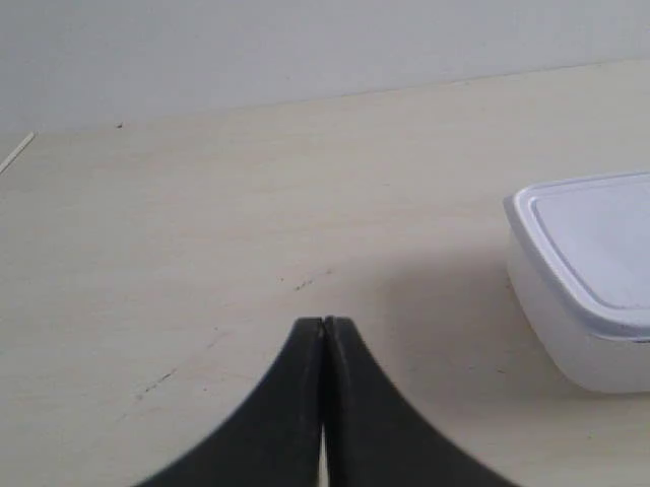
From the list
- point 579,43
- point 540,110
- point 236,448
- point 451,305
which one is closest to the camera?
point 236,448

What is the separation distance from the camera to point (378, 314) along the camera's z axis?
345 mm

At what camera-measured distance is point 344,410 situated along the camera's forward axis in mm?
78

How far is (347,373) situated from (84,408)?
28.3 centimetres

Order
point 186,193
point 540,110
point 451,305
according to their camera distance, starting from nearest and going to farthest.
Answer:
point 451,305 < point 186,193 < point 540,110

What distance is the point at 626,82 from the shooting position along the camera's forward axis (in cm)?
58.9

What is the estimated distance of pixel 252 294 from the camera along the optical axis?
0.38 m

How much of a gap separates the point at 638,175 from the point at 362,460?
0.34 m

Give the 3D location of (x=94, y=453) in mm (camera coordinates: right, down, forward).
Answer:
(-129, 131, 286)

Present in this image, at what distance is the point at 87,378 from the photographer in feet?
1.08

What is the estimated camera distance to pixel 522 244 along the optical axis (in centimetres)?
30.1

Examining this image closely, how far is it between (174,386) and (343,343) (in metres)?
0.25

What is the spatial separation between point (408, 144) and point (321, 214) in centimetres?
14.8

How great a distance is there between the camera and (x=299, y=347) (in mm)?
98

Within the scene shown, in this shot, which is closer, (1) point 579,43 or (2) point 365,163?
(2) point 365,163

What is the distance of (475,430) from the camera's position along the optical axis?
0.27m

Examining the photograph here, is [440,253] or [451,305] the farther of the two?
[440,253]

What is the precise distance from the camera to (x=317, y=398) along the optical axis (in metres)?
0.09

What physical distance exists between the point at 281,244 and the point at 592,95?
1.331ft

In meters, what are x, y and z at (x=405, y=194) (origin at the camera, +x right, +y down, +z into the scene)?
(0.076, -0.025, 0.460)

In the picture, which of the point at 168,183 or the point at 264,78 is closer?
the point at 168,183

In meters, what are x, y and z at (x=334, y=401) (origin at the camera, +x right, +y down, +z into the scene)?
(0.002, 0.032, 0.089)

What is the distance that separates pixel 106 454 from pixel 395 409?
266 millimetres
